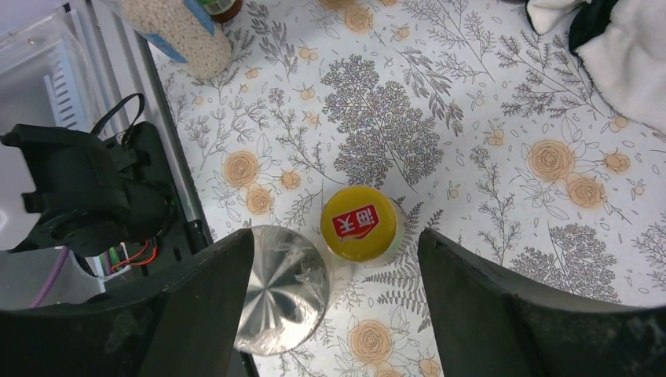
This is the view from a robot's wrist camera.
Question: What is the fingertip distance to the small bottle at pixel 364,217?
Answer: 1.6 cm

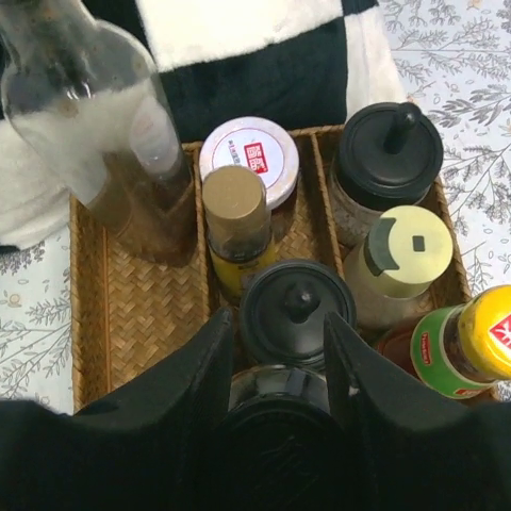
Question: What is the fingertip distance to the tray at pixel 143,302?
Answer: 22.8 cm

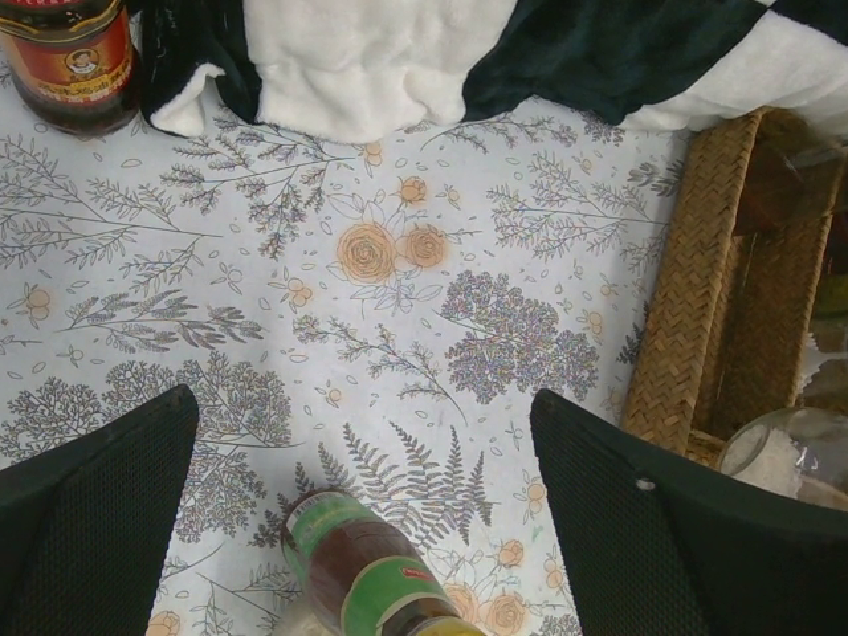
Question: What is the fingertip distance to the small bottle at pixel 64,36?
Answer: 19.9 cm

